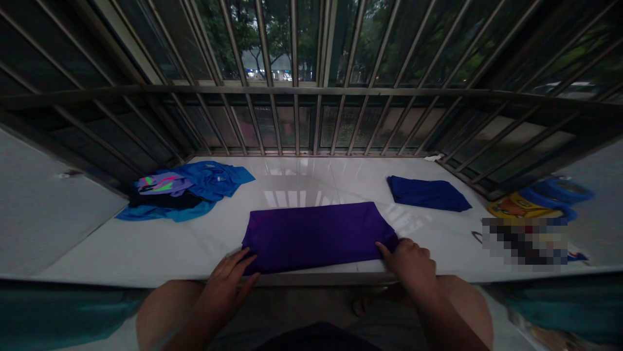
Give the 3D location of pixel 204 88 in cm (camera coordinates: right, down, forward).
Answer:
(-39.4, -41.9, 58.2)

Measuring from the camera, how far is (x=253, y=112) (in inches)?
26.62

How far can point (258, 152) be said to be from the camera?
0.907 m

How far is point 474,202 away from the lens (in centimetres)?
64.1

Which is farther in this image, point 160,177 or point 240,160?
point 240,160

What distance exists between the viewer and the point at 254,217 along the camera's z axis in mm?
525

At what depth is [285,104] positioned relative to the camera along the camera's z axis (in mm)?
667

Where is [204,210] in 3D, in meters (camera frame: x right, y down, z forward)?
(-0.372, 0.193, 0.549)

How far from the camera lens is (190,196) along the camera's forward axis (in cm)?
56.1

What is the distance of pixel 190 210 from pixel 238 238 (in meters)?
0.215

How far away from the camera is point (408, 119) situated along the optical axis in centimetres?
73.2

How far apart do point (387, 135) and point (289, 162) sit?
58.4 centimetres

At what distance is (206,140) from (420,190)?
3.600ft

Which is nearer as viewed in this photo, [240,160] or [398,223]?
[240,160]

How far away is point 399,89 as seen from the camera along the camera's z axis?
23.89 inches

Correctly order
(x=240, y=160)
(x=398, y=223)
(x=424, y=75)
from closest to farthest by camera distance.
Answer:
(x=424, y=75)
(x=240, y=160)
(x=398, y=223)

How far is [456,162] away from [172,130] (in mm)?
1485

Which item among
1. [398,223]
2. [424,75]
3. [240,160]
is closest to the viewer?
[424,75]

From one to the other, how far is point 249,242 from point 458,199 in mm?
768

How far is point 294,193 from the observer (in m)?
1.286

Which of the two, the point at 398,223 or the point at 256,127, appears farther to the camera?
the point at 398,223

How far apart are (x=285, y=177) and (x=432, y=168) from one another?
2.965ft

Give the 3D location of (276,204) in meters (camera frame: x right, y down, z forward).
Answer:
(-0.283, 0.408, 1.378)
